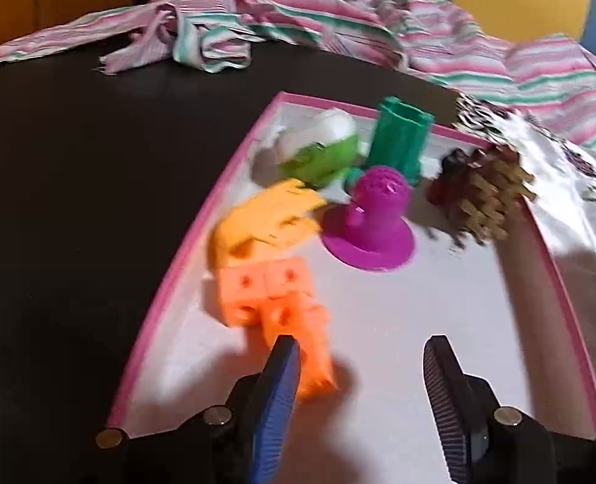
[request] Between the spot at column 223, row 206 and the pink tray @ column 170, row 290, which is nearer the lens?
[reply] pink tray @ column 170, row 290
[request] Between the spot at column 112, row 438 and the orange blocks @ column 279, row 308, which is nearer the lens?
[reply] spot at column 112, row 438
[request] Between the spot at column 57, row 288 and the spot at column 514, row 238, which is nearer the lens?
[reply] spot at column 57, row 288
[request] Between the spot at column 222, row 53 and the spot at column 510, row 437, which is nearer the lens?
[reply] spot at column 510, row 437
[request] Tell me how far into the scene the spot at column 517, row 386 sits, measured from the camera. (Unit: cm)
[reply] 15.1
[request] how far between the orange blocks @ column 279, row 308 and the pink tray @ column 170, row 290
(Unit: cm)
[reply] 4.6
